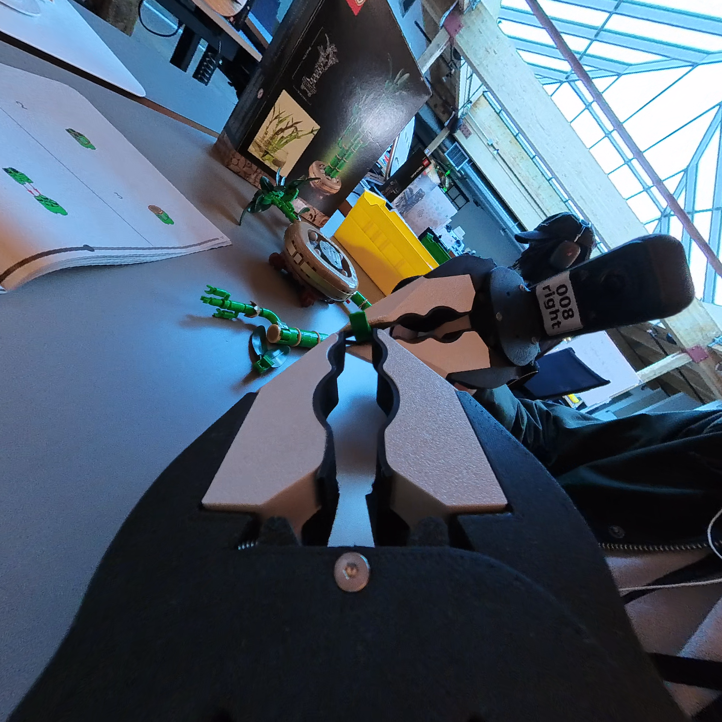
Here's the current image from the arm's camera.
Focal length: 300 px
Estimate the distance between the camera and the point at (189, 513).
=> around 63 millimetres
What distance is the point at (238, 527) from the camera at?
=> around 60 millimetres
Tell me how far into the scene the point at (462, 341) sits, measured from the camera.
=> around 190 millimetres
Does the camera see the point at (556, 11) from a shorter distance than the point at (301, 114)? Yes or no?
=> no
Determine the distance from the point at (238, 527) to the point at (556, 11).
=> around 7955 millimetres
